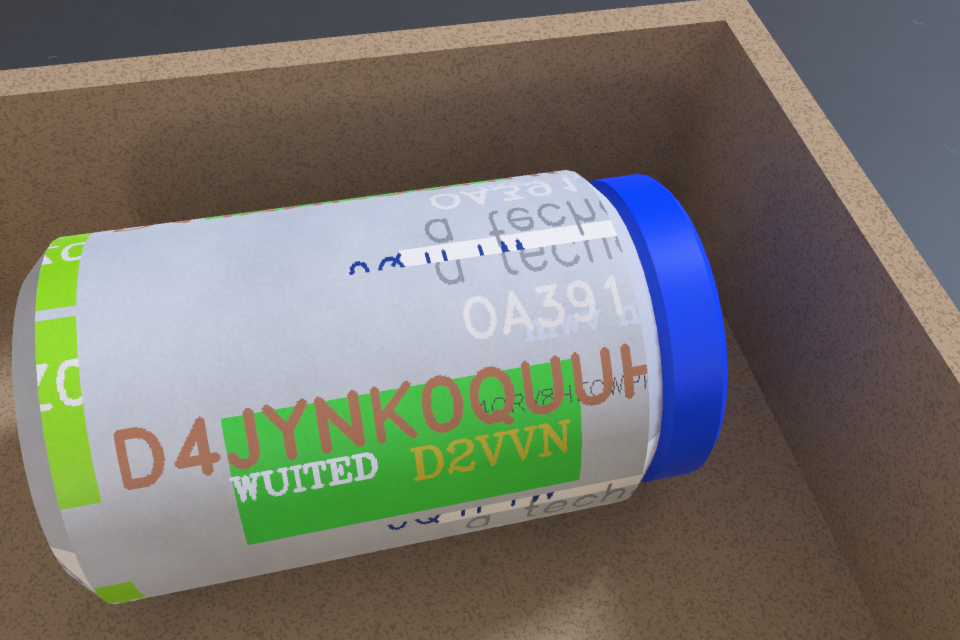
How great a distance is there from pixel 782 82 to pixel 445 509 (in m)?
0.141

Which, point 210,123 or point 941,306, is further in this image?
point 210,123

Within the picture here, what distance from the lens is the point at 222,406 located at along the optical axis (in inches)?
6.73

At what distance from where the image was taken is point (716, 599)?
9.03 inches

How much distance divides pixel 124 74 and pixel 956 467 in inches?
8.27

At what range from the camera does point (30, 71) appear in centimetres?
22.6

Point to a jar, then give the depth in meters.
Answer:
[360, 375], 0.176 meters

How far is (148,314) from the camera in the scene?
17.4 cm

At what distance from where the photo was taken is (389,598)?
22.5 cm

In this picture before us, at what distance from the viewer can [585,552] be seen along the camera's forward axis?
0.771 feet

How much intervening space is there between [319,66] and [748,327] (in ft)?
0.462

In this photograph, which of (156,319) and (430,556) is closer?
(156,319)

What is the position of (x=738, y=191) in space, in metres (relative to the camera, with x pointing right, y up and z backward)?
(0.074, 0.037, -0.262)

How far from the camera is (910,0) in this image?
39.7 centimetres

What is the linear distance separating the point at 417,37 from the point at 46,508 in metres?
0.145

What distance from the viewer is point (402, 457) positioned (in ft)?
0.591

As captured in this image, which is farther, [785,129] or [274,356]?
[785,129]

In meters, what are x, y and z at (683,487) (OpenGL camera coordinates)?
(0.055, -0.045, -0.247)
